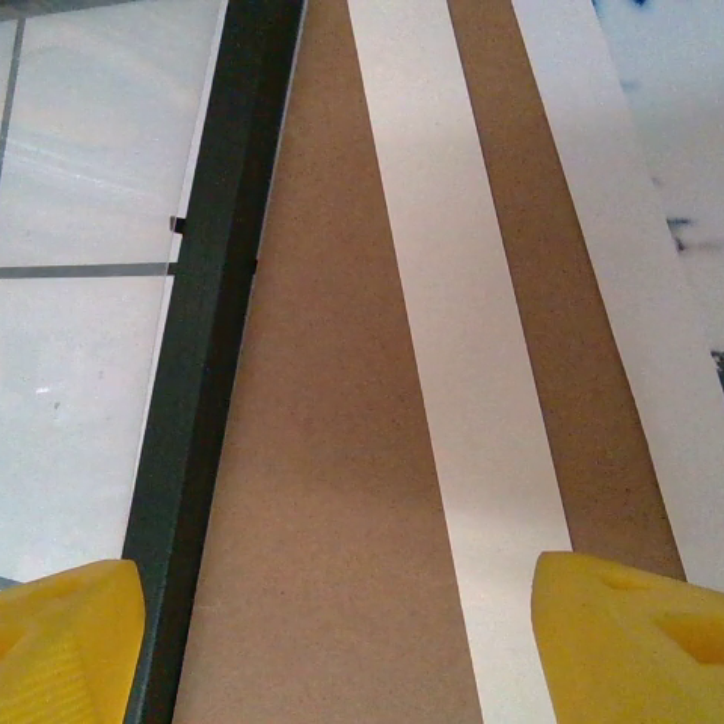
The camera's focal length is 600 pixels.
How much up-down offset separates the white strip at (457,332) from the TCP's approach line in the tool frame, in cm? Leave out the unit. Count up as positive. 1.8
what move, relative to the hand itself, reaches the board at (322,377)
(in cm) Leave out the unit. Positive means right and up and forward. -0.2, 0.3, 6.6
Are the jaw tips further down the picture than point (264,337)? yes
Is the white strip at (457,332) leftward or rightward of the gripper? right
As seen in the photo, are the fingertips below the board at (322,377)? yes
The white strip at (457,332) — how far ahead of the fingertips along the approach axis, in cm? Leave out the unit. 6.1
